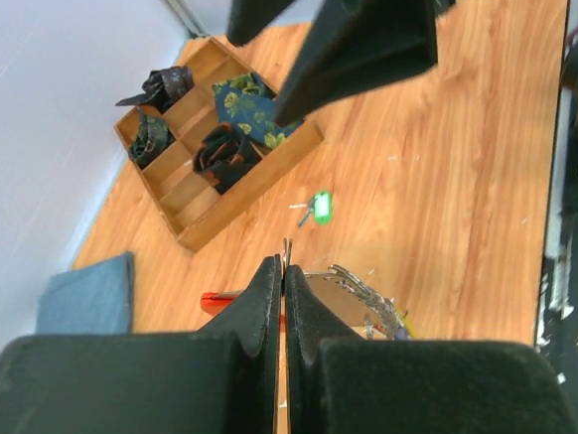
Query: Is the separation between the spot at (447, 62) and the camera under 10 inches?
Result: no
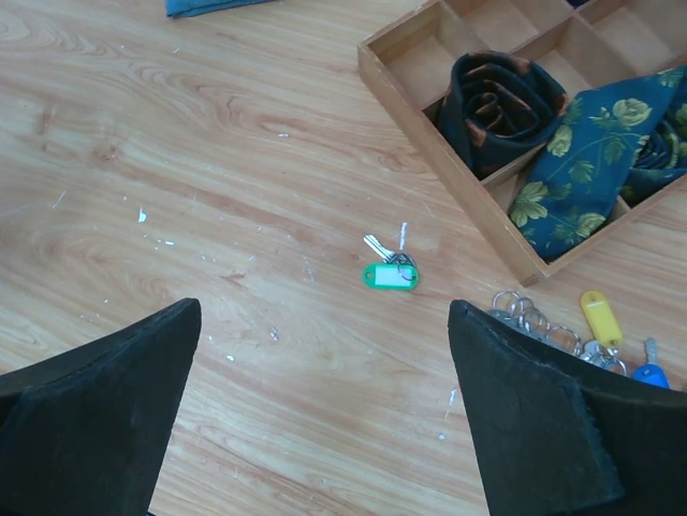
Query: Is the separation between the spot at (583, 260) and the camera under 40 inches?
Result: yes
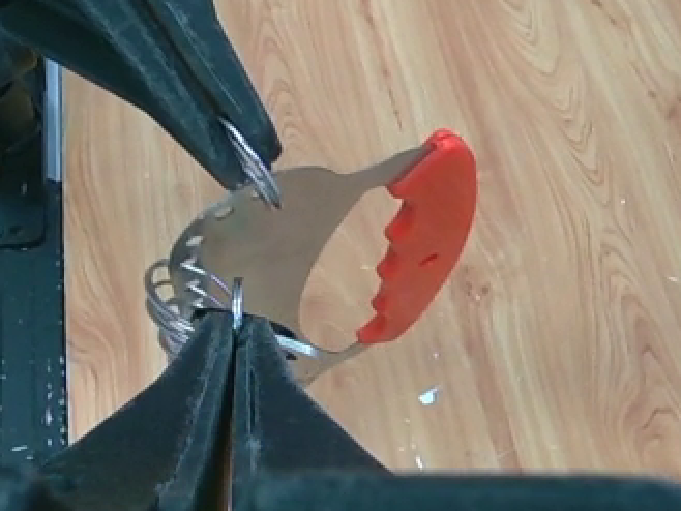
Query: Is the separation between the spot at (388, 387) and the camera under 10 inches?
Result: no
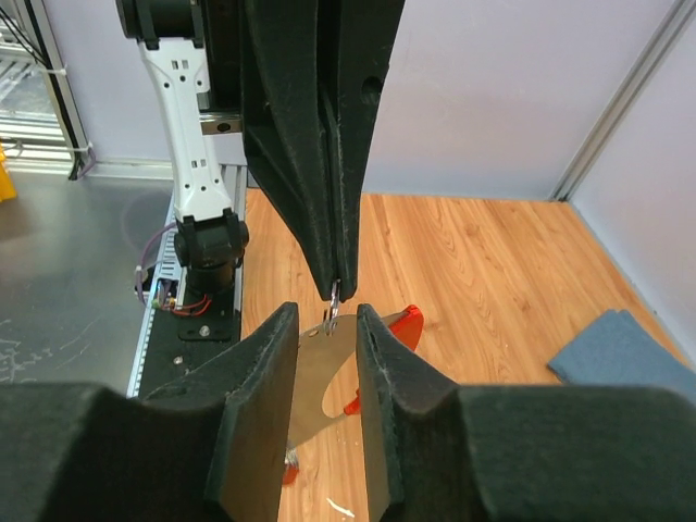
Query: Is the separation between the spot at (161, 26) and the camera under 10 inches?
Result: no
